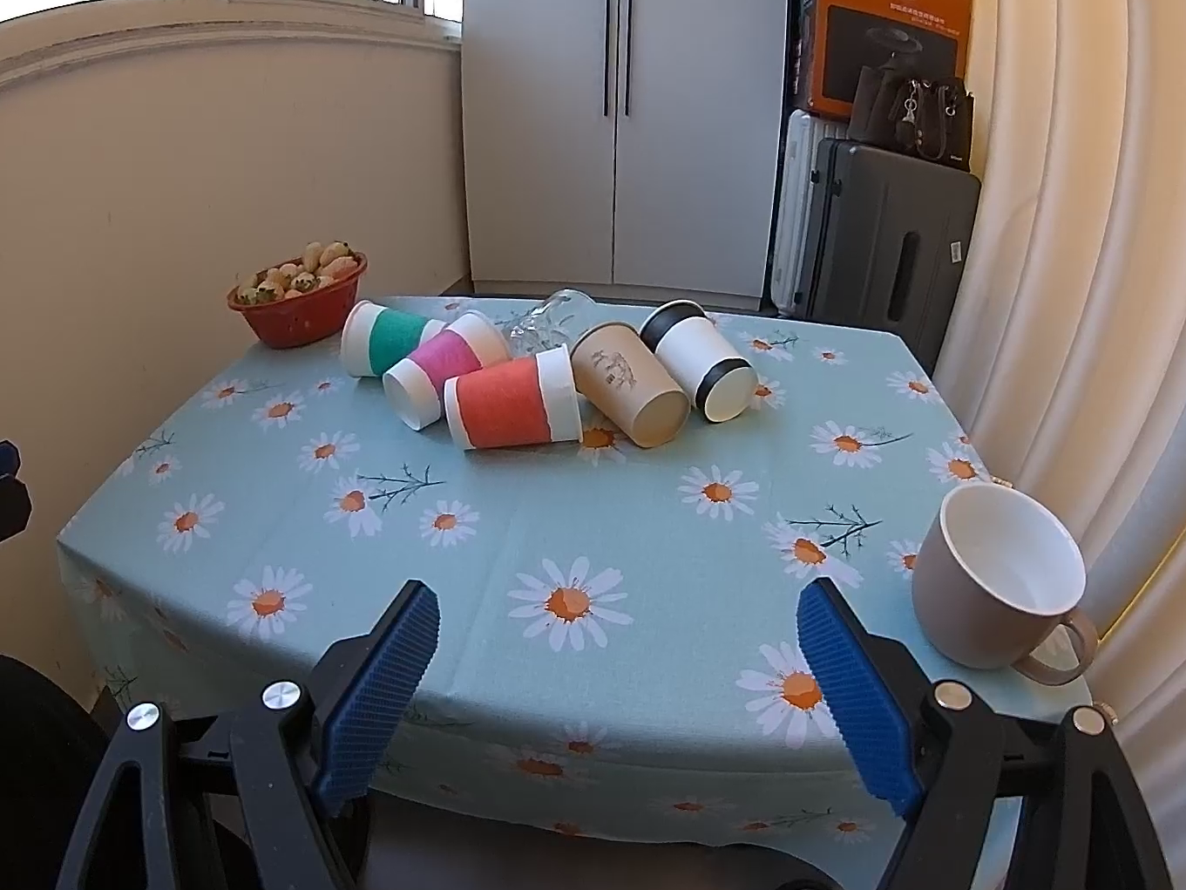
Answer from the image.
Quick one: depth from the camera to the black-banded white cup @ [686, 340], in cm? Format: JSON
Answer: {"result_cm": 41.9}
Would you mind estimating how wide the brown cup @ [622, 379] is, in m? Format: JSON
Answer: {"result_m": 0.055}
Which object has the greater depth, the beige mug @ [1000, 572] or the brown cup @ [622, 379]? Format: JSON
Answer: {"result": "brown cup"}
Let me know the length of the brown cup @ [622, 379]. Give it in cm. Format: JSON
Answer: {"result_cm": 10.4}
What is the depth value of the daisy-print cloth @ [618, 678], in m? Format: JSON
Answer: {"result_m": 0.246}
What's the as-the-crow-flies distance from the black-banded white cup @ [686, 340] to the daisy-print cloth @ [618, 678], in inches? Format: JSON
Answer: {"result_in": 10.6}
